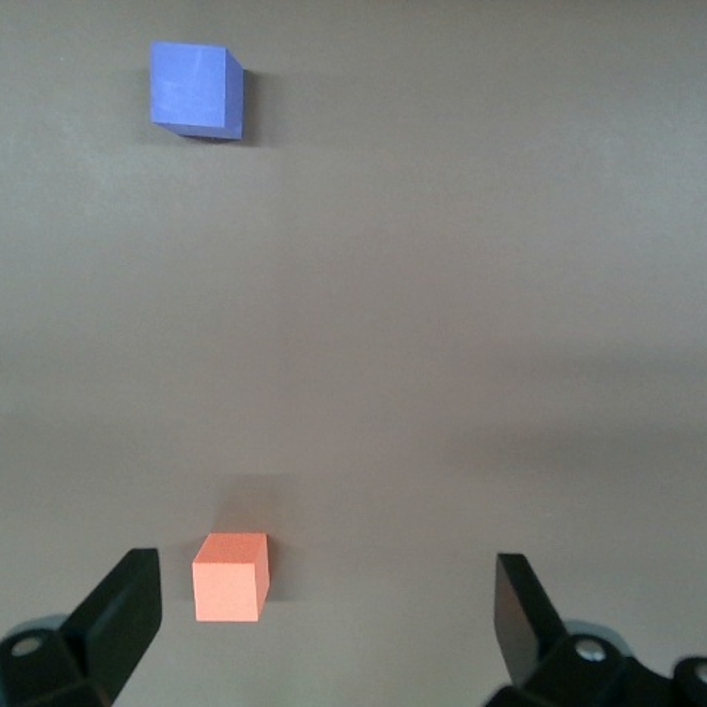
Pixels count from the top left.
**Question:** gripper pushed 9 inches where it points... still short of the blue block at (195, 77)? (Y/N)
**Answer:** Y

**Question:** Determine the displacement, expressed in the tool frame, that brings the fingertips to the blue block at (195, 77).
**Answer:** Go 12.5 centimetres to the left, 24.5 centimetres up and 31.5 centimetres forward.

